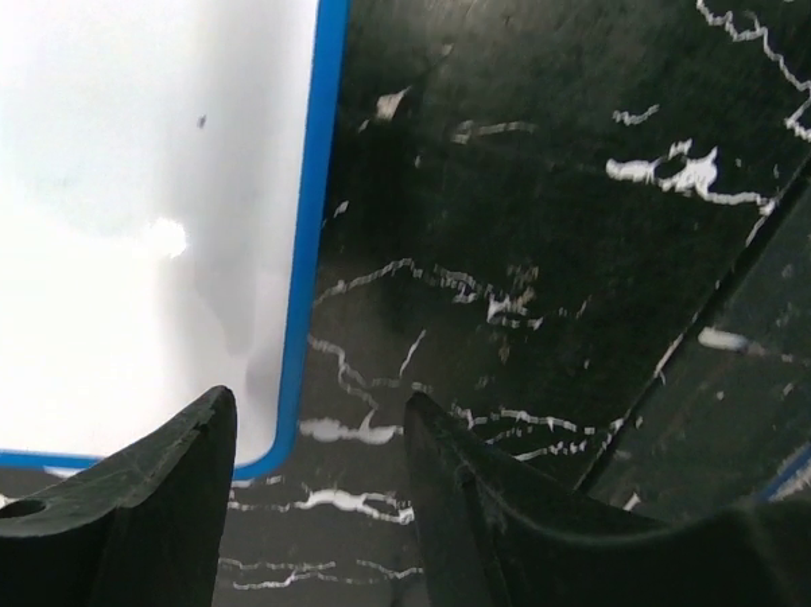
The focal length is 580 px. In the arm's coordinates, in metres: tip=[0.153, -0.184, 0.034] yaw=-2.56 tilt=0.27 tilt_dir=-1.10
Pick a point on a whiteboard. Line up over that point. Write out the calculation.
Whiteboard: pixel (45, 167)
Where the gripper would land: (315, 357)
Error right in the picture ~ -0.059 m
Error up in the picture ~ 0.056 m
Picture right, in the arm's axes = (cos(yaw), sin(yaw)) = (cos(-2.56), sin(-2.56)) = (-0.836, -0.549)
Picture up, in the arm's axes = (-sin(yaw), cos(yaw)) = (0.549, -0.836)
Move = error right * picture right + error up * picture up = -0.059 * (-0.836, -0.549) + 0.056 * (0.549, -0.836) = (0.080, -0.014) m
Target = tip + move = (0.153, -0.184) + (0.080, -0.014) = (0.233, -0.198) m
Length of the move = sqrt(0.080**2 + (-0.014)**2) = 0.081 m
Already lined up (within 0.02 m)? 0.081 >= 0.02, so no
